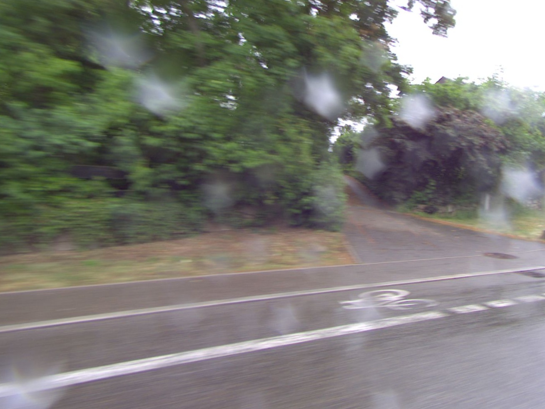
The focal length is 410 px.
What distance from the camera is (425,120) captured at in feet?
43.0

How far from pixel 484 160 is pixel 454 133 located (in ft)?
10.7

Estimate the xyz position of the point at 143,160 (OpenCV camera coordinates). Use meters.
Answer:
(-2.43, -0.81, 8.18)

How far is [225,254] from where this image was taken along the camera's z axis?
787 cm

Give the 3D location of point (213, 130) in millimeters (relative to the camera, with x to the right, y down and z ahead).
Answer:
(-1149, -1419, 8319)

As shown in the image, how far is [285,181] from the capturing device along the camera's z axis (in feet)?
33.0

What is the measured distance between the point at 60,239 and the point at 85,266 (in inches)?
45.6

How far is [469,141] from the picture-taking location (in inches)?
507

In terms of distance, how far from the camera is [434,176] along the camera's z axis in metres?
14.9

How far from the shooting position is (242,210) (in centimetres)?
990

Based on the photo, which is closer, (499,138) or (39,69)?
(39,69)

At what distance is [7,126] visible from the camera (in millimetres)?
6622

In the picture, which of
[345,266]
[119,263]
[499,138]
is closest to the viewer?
[119,263]

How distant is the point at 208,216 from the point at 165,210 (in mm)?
1036

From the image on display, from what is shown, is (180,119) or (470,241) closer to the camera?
(180,119)

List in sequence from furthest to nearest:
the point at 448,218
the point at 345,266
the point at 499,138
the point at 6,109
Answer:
the point at 499,138, the point at 448,218, the point at 6,109, the point at 345,266

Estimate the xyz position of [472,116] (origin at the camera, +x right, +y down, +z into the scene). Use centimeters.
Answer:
(681, -289, 1325)

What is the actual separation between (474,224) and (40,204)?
11.5 meters

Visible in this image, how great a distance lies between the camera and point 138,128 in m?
8.74

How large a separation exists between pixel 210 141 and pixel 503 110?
12363 millimetres

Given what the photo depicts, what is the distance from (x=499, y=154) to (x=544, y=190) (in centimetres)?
1063

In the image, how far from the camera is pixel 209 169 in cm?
834

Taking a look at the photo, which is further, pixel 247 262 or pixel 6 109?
pixel 6 109
